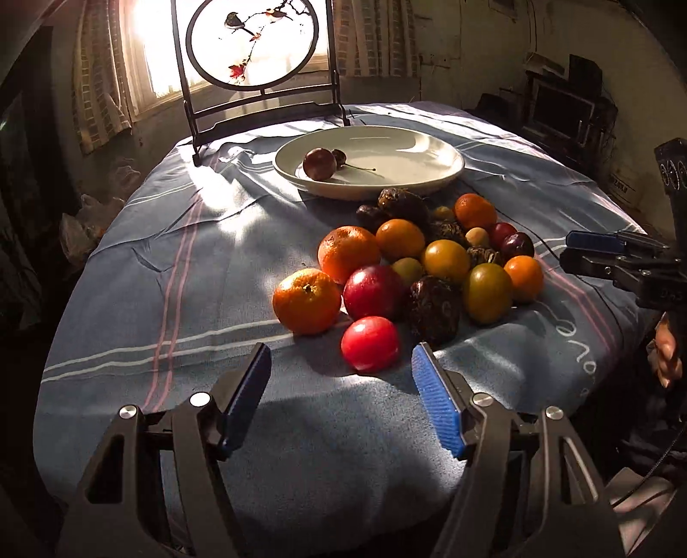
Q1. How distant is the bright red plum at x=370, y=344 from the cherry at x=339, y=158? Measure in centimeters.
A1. That's roughly 28.4 cm.

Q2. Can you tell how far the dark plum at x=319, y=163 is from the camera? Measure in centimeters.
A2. It's roughly 30.0 cm from the lens.

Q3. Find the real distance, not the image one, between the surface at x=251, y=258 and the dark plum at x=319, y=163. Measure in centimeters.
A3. They're about 15.2 cm apart.

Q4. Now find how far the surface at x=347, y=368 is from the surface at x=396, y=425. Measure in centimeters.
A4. That's roughly 4.6 cm.

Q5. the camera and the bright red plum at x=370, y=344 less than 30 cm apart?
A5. Yes.

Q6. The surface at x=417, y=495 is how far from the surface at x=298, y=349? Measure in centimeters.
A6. The distance is about 11.1 cm.

